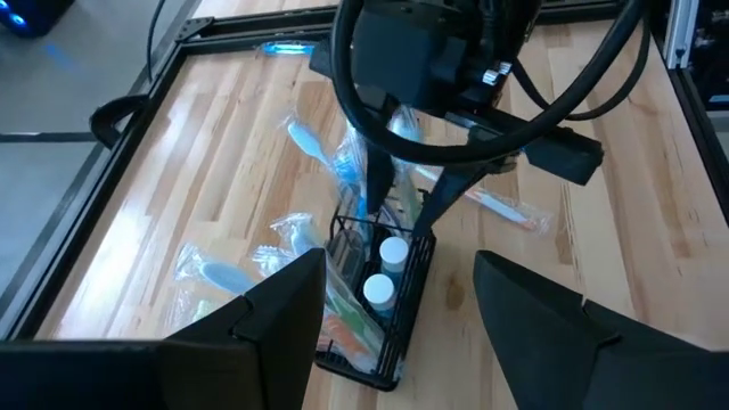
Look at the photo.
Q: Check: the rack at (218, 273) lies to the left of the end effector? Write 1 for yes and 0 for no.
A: 1
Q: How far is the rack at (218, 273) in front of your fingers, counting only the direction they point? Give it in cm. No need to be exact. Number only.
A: 9
